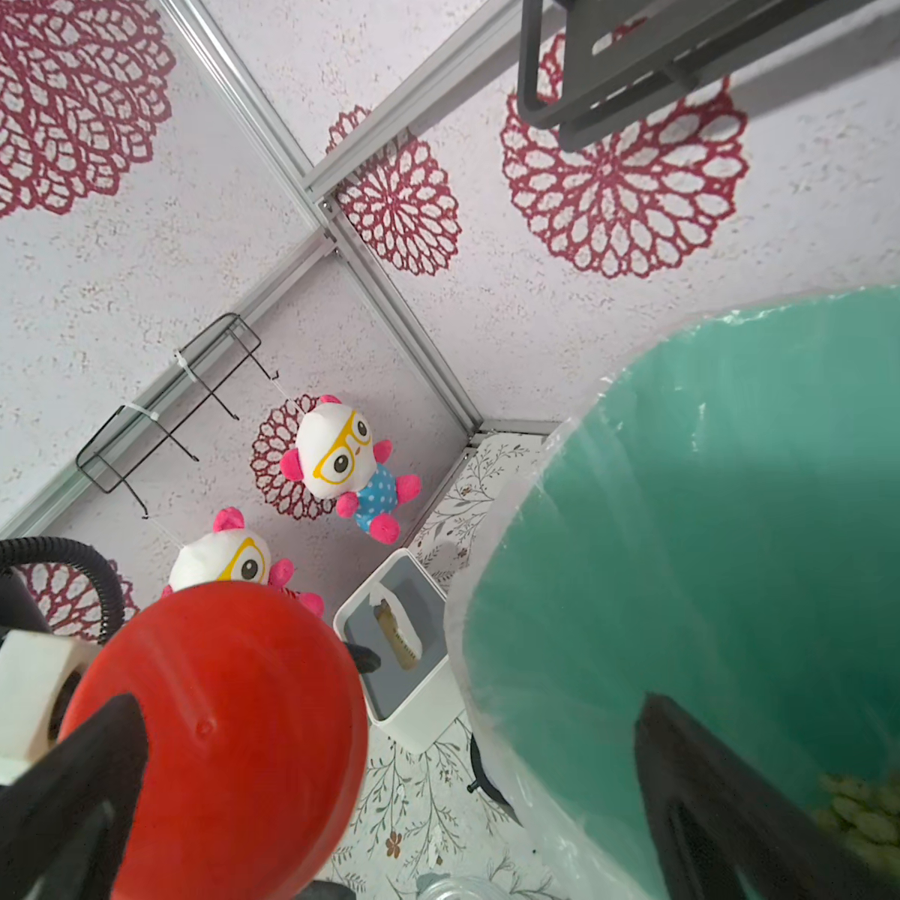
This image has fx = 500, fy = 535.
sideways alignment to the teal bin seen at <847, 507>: Right by 216mm
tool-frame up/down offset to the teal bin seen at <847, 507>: Down by 46mm
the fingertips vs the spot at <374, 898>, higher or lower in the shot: Higher
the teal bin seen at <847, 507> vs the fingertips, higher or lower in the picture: Higher
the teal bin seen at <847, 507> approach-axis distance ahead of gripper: 141mm
